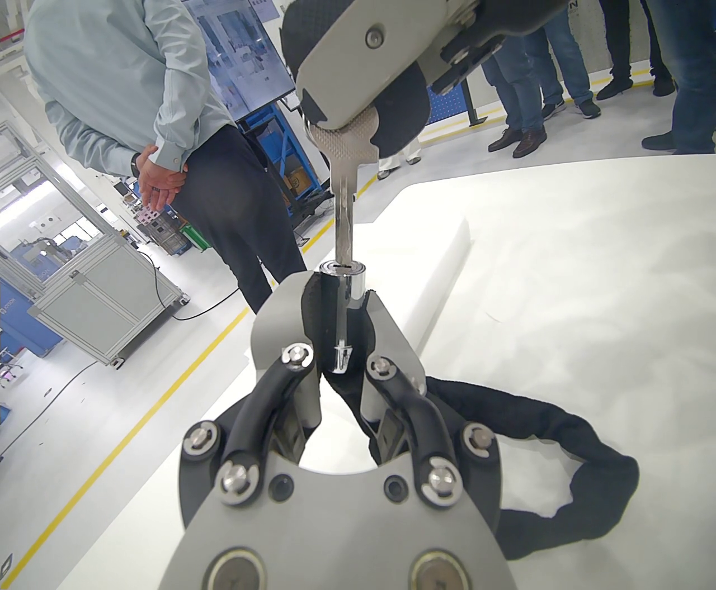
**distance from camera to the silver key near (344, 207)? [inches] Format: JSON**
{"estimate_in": 4.1}

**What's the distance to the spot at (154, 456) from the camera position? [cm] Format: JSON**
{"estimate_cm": 135.5}

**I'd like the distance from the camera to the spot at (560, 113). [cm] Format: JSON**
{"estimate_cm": 190.5}

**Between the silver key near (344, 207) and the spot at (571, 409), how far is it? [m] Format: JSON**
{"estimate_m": 0.231}

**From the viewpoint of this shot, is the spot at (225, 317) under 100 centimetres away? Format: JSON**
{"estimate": false}

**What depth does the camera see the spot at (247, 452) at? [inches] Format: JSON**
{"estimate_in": 2.5}

